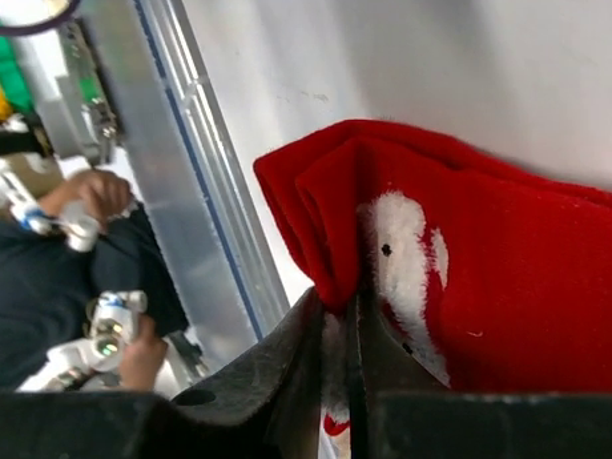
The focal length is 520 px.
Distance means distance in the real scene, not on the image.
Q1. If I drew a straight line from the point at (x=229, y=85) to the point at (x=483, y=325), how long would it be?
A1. 17.6 cm

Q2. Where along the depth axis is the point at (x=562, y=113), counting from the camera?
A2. 8.4 cm

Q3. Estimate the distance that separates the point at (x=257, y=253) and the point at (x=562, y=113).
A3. 22.5 cm

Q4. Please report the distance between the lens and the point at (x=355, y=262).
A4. 13.2 cm

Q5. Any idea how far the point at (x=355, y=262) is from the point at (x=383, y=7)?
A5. 6.1 cm

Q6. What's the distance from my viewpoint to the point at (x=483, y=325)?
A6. 10.4 cm

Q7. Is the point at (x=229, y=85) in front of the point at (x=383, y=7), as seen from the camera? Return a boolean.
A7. False

